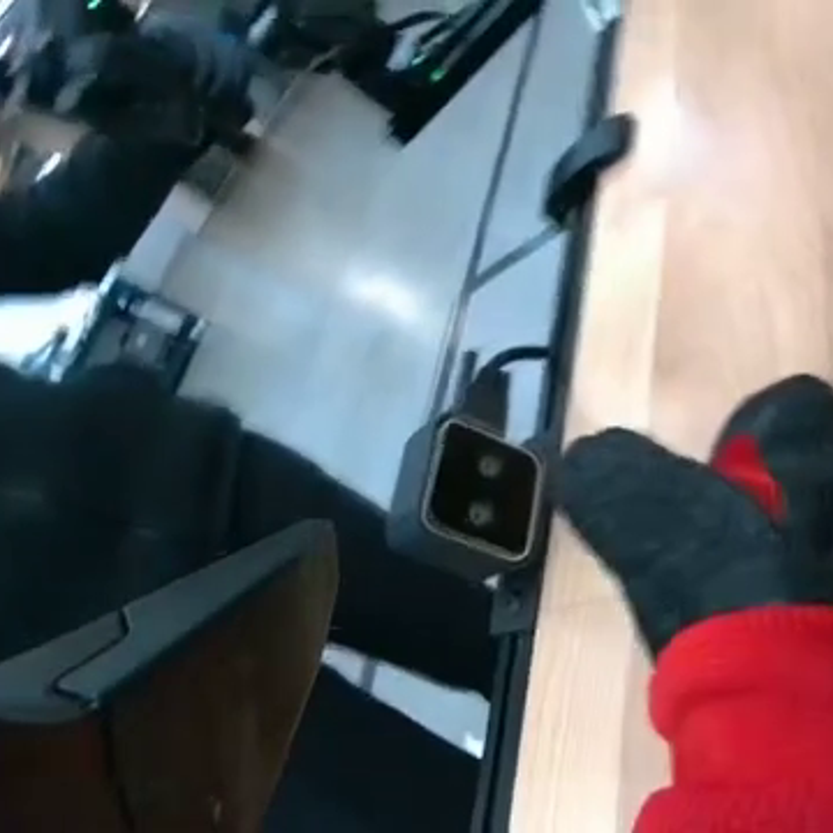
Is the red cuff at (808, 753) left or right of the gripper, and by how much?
32 mm right

